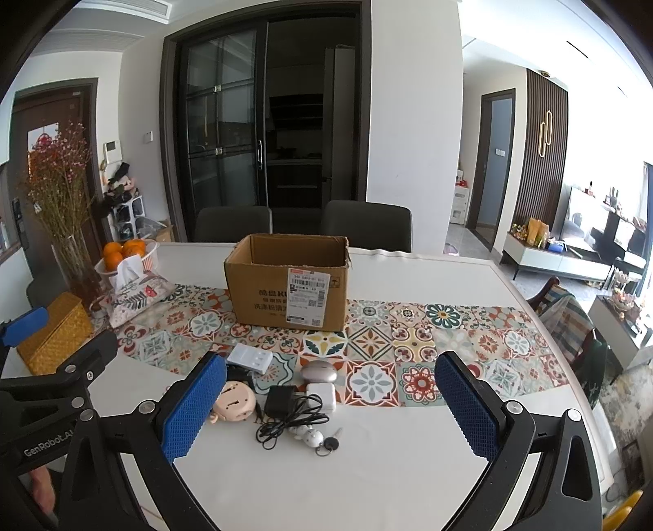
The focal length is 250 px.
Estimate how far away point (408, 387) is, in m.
0.40
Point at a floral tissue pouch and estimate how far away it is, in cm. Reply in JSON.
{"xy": [143, 292], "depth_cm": 53.0}
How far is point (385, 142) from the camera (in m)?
1.37
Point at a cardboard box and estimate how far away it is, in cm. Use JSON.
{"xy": [259, 268], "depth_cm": 44.2}
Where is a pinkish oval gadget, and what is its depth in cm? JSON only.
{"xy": [236, 400], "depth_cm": 33.1}
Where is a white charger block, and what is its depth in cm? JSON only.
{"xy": [252, 358], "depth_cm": 42.8}
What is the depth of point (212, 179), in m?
1.70
